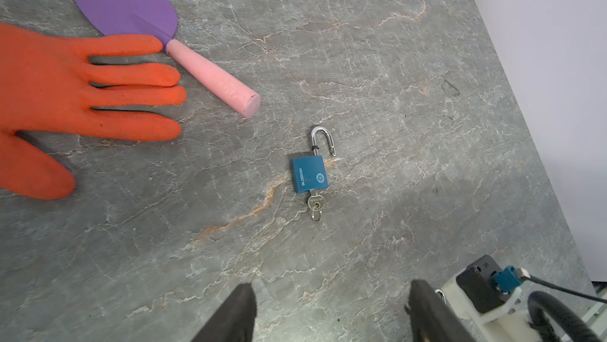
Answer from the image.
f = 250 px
Would pulling the purple trowel at x=125, y=4 toward the orange glove at x=31, y=103 mean dragging it to the left in the image?
A. yes B. no

A

Which direction, left or right in the image, do you nudge the purple trowel at x=125, y=4 to move it nearer the orange glove at x=31, y=103?
A. left B. right

A

